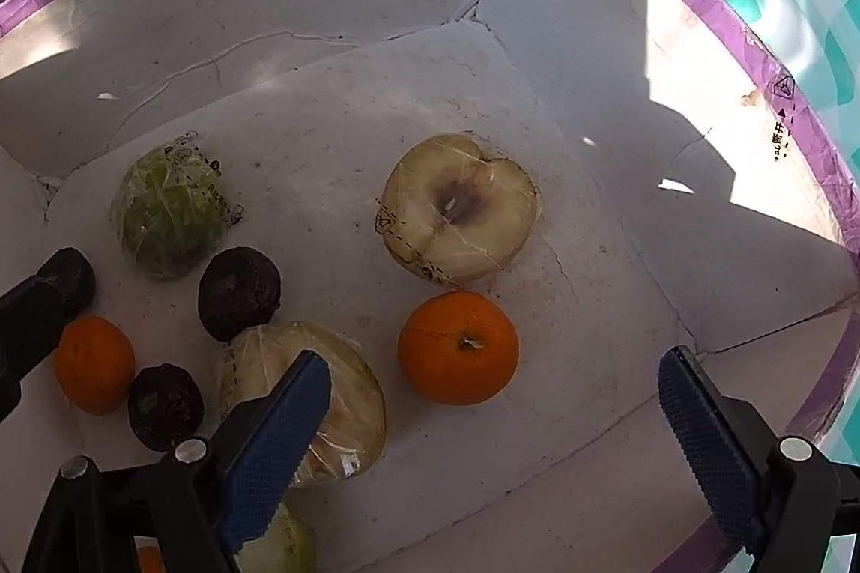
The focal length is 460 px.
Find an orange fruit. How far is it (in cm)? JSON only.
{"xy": [458, 346], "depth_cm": 15.8}
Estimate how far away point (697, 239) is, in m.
0.197
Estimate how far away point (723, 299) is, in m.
0.192
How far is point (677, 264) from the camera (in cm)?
21.2
